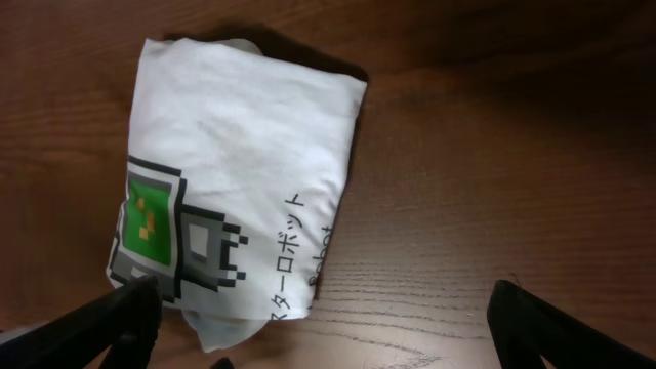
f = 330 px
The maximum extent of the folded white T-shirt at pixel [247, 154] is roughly 26.6 centimeters.
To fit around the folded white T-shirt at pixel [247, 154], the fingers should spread 17.0 centimeters.
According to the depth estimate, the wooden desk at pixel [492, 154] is 21.6 centimeters from the camera.
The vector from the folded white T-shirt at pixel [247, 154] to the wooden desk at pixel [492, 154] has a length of 16.5 centimeters.
